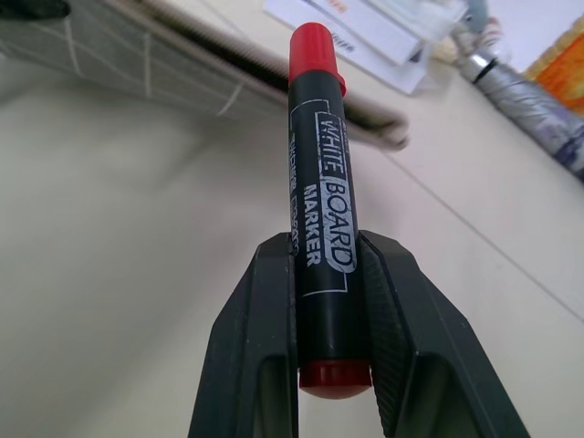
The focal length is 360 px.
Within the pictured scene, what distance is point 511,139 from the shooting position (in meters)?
0.421

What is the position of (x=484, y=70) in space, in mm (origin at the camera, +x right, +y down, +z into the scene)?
(250, -187, 448)

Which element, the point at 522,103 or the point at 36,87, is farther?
the point at 522,103

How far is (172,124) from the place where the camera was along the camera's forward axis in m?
0.216

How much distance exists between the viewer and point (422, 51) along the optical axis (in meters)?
0.345

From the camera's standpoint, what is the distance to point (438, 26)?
0.324 m

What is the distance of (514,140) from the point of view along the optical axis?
42.4 cm

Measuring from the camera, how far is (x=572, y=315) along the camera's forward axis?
0.281 meters

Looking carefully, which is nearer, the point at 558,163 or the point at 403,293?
the point at 403,293

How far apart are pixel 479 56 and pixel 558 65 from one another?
0.314ft

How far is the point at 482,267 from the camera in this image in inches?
10.63

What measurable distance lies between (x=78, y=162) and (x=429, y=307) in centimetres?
17.9

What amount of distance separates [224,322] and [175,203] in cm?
13.5

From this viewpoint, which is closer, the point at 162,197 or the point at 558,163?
the point at 162,197

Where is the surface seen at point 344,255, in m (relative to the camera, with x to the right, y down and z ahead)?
(0.013, 0.008, 0.083)

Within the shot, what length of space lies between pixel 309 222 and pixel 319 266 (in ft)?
0.041

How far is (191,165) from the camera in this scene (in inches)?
8.09

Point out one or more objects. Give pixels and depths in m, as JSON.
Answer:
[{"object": "red marker", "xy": [319, 183], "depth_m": 0.095}]
